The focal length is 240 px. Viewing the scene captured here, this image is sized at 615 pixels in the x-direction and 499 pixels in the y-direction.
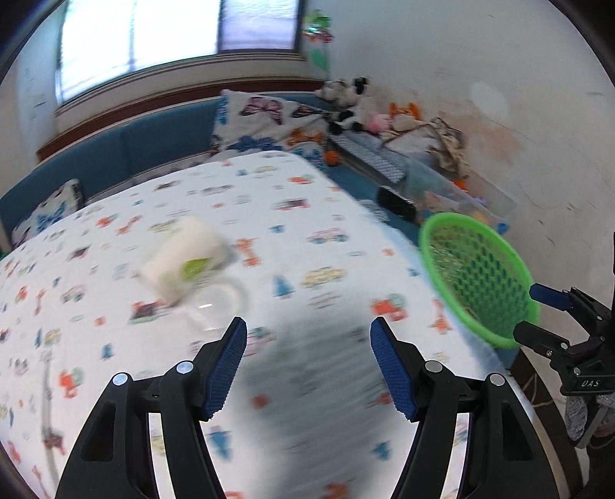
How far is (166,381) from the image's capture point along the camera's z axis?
62mm

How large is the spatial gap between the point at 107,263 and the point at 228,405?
258 millimetres

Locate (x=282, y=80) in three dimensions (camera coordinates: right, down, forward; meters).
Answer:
(-0.156, -1.165, 1.188)

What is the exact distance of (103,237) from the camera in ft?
0.909

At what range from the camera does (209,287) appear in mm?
240

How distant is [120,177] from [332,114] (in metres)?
1.178

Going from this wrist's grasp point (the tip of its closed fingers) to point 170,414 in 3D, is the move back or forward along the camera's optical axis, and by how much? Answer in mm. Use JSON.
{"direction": "back", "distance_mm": 81}

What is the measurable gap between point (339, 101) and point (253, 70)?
2.801ft

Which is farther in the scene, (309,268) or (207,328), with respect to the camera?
(309,268)

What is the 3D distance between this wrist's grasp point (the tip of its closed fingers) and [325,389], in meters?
0.089

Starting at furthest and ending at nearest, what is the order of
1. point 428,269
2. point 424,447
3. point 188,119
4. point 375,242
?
point 188,119
point 375,242
point 428,269
point 424,447

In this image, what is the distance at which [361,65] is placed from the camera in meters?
1.016

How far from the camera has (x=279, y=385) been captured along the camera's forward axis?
178 mm

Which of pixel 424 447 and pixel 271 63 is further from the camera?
pixel 271 63

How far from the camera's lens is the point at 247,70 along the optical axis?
1328 mm

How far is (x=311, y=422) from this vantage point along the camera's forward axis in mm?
158

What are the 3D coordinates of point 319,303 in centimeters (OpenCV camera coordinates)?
(1.4, 4.3, 24.0)

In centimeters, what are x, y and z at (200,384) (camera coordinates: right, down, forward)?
(-3.6, 4.2, 6.7)

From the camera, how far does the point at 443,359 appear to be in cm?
19.9

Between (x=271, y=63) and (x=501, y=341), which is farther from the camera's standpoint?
(x=271, y=63)

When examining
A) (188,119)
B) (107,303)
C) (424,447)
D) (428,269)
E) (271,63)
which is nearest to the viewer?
(424,447)

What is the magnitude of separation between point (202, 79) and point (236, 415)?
1.937 m

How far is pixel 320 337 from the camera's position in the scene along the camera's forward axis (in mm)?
214

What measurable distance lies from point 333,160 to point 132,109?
122.3 centimetres

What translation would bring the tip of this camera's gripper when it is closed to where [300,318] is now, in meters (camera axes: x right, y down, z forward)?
(-0.005, 0.021, 0.095)

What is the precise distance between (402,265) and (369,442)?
0.209 m

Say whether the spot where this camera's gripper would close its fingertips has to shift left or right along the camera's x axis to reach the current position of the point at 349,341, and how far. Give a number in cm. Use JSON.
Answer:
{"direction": "right", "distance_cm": 4.1}
